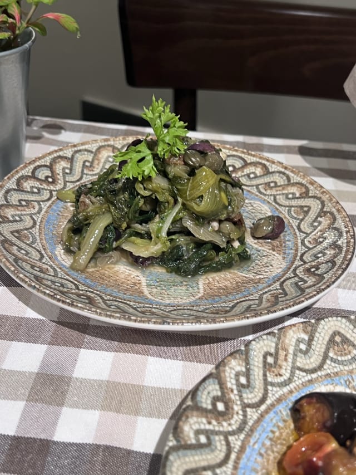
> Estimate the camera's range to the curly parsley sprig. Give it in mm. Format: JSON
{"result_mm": 539}
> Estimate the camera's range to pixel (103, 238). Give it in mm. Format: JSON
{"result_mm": 557}
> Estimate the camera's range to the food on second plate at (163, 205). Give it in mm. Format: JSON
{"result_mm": 556}
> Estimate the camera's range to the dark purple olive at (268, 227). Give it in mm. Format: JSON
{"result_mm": 581}
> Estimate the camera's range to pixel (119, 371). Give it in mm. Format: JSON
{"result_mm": 478}
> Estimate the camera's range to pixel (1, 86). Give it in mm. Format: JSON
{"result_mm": 573}
